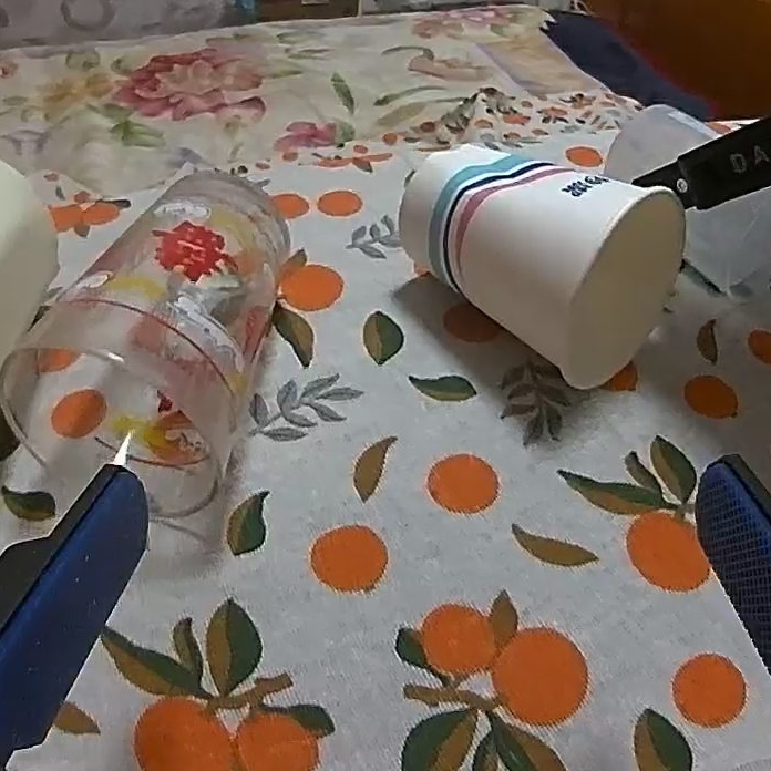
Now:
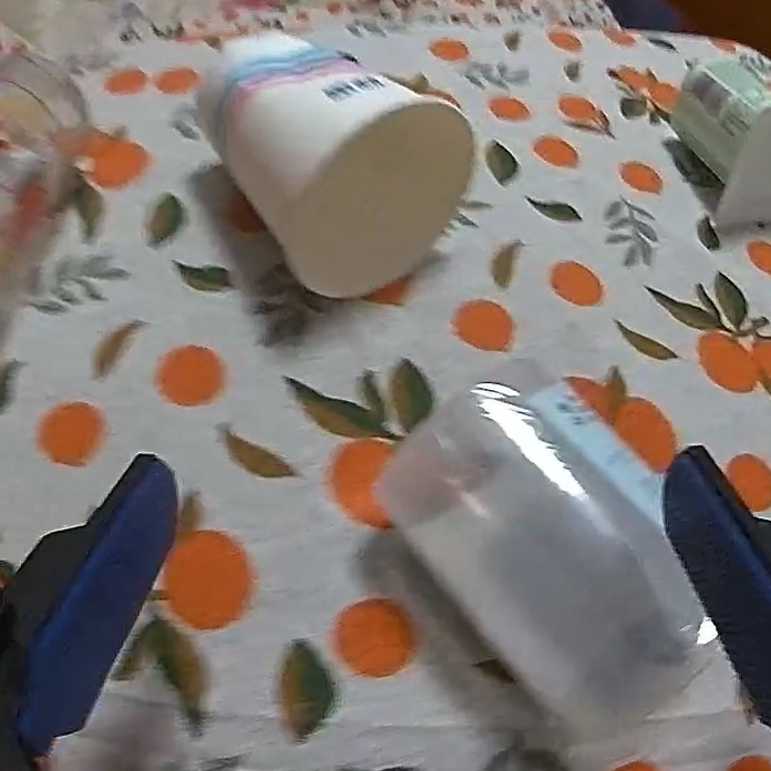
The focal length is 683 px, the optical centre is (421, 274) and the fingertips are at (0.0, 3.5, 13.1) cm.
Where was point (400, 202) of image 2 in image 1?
[635, 292]
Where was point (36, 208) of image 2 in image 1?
[255, 331]
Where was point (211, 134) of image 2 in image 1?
[425, 246]
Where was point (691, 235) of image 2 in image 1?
out of view
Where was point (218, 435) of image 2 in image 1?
[510, 536]
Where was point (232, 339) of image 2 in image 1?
[493, 443]
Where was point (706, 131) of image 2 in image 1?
out of view
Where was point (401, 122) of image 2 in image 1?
[641, 213]
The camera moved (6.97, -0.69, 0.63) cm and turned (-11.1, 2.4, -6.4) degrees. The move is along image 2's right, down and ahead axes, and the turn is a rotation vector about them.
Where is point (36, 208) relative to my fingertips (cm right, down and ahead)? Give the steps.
In image 1: (255, 331)
Lens distortion: too large to triangulate
Depth by eye ≈ 20.0 cm
Right of the camera ≈ -12.8 cm
Down from the camera ≈ -2.2 cm
From the fingertips = (right, down, depth) − fingertips = (-12.8, -2.2, 20.0) − (0.0, 3.5, 13.1) = (-12.8, -5.7, 6.9) cm
Would closing now pinch that exact spot? no
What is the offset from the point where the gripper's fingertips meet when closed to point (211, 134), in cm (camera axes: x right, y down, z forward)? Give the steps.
In image 1: (425, 246)
Lens distortion: small
Corrected for the turn = (425, 246) rotated by (11.1, -2.4, 6.4) degrees = (407, 110)
Shift in x = 407 − 211 = 196 px
Pixels from centre = 407 − 421 = -14 px
Depth = (focal length × move right − pixels from centre × move ahead) / shift = (683 × 6.97 − (-14) × 0.63) / 196 = (4760.51 − (-8.82)) / 196 = 4769.33 / 196 = 24.3 cm
Right of the camera ≈ -7.9 cm
Down from the camera ≈ -5.2 cm
From the fingertips = (right, down, depth) − fingertips = (-7.9, -5.2, 24.3) − (0.0, 3.5, 13.1) = (-7.9, -8.7, 11.2) cm
Would closing now pinch that exact spot? no
